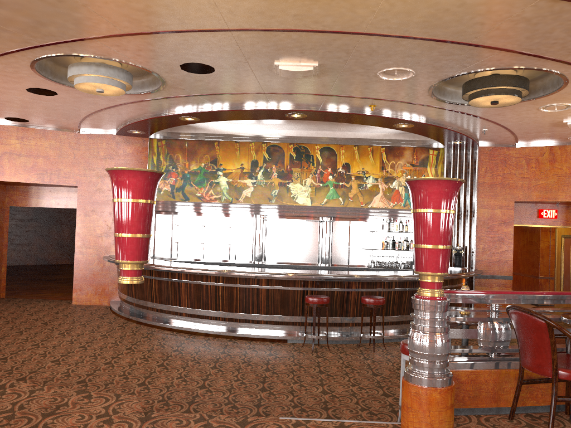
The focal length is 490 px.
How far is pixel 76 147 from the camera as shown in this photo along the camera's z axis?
10272 millimetres

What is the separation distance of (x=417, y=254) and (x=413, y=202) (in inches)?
13.5

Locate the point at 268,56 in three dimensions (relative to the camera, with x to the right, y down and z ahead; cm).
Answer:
(-19, -184, 553)

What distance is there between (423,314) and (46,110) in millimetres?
7801

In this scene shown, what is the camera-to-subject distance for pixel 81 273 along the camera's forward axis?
1024 cm

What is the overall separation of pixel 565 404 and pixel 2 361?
5845mm

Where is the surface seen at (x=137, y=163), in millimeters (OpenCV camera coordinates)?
(-3122, -1221, 10427)

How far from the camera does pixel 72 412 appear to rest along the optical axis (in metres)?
3.29

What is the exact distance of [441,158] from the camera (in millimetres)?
10428

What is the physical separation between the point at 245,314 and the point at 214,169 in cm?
397

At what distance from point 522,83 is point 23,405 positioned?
6.14 meters

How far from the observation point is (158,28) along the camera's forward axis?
485 centimetres

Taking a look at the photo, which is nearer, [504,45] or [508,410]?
[508,410]

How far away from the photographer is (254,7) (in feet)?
14.2

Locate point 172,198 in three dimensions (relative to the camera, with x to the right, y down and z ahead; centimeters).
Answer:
(-240, -48, 1053)

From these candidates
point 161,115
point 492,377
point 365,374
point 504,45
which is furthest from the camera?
point 161,115

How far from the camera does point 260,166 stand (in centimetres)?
1051

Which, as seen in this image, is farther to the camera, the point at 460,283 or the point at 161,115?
the point at 460,283

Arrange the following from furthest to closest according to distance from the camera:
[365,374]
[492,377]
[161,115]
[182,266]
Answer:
[161,115] > [182,266] > [365,374] > [492,377]

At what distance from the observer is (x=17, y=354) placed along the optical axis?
6195 millimetres

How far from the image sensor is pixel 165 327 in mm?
8450

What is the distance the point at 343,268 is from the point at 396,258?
44.5 inches

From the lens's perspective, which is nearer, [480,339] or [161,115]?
[480,339]
